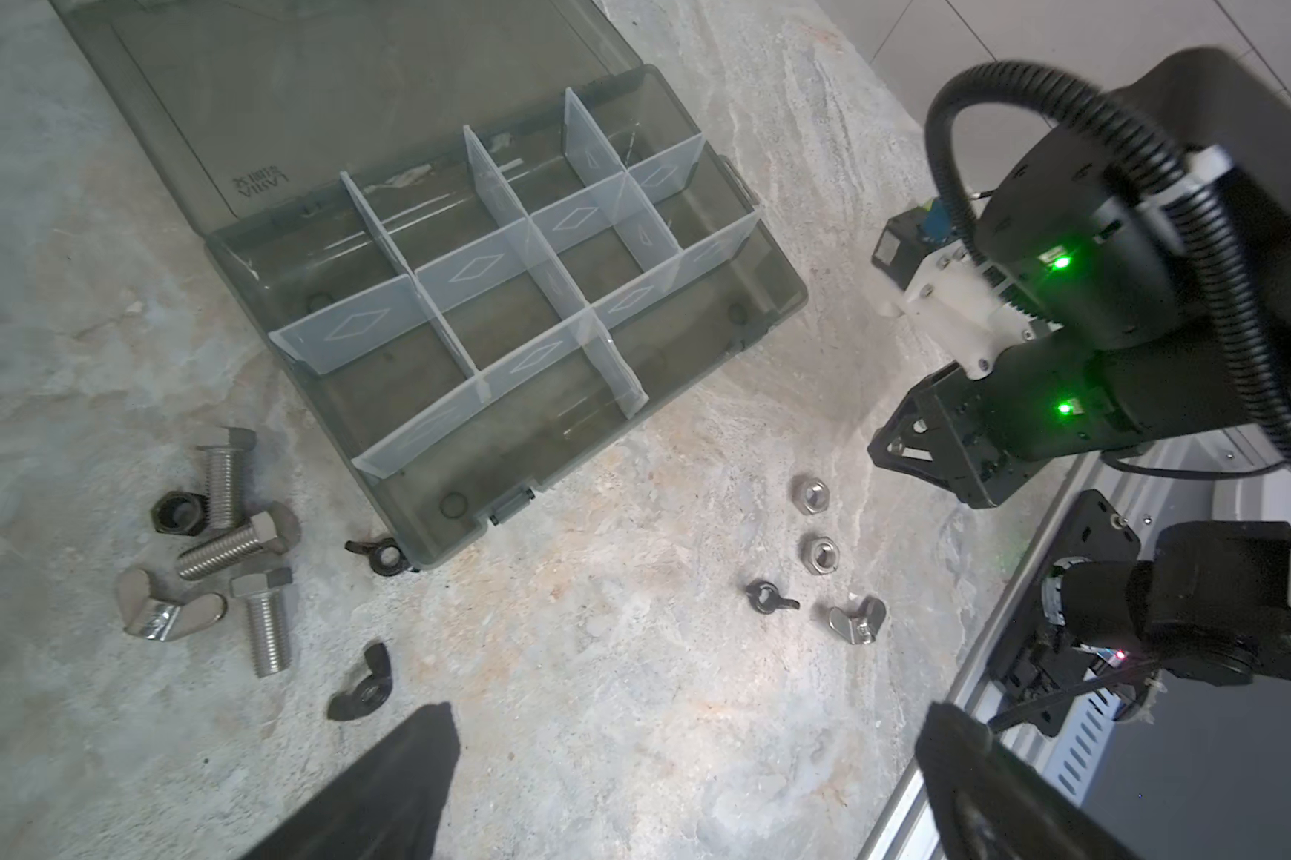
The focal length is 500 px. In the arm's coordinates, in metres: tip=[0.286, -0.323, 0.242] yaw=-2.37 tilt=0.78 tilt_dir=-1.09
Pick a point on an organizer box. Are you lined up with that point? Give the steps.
Organizer box: pixel (539, 424)
Going straight down, the gripper lands at: (579, 633)
Offset right in the picture ≈ -0.034 m
Offset up in the picture ≈ 0.123 m
Picture right, in the arm's axes = (cos(yaw), sin(yaw)) = (cos(-2.37), sin(-2.37)) = (-0.717, -0.697)
Picture up, in the arm's axes = (-sin(yaw), cos(yaw)) = (0.697, -0.717)
Move = offset right × picture right + offset up × picture up = -0.034 × (-0.717, -0.697) + 0.123 × (0.697, -0.717) = (0.110, -0.064) m
Target = tip + move = (0.286, -0.323) + (0.110, -0.064) = (0.396, -0.387) m
Distance to move = √(0.110² + (-0.064)²) = 0.127 m
Lined up (within 0.02 m)? 0.127 ≥ 0.02, so no
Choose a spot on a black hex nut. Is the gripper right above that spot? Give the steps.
Black hex nut: pixel (176, 514)
Going straight down, the gripper lands at: (579, 633)
Offset right in the picture ≈ -0.214 m
Offset up in the picture ≈ 0.062 m
Picture right, in the arm's axes = (cos(yaw), sin(yaw)) = (cos(-2.37), sin(-2.37)) = (-0.717, -0.697)
Picture up, in the arm's axes = (-sin(yaw), cos(yaw)) = (0.697, -0.717)
Move = offset right × picture right + offset up × picture up = -0.214 × (-0.717, -0.697) + 0.062 × (0.697, -0.717) = (0.197, 0.105) m
Target = tip + move = (0.286, -0.323) + (0.197, 0.105) = (0.483, -0.218) m
Distance to move = √(0.197² + 0.105²) = 0.223 m
Lined up (within 0.02 m)? 0.223 ≥ 0.02, so no
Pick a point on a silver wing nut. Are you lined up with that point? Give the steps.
Silver wing nut: pixel (165, 606)
Going straight down, the gripper lands at: (579, 633)
Offset right in the picture ≈ -0.203 m
Offset up in the picture ≈ 0.018 m
Picture right, in the arm's axes = (cos(yaw), sin(yaw)) = (cos(-2.37), sin(-2.37)) = (-0.717, -0.697)
Picture up, in the arm's axes = (-sin(yaw), cos(yaw)) = (0.697, -0.717)
Move = offset right × picture right + offset up × picture up = -0.203 × (-0.717, -0.697) + 0.018 × (0.697, -0.717) = (0.158, 0.129) m
Target = tip + move = (0.286, -0.323) + (0.158, 0.129) = (0.444, -0.194) m
Distance to move = √(0.158² + 0.129²) = 0.204 m
Lined up (within 0.02 m)? 0.204 ≥ 0.02, so no
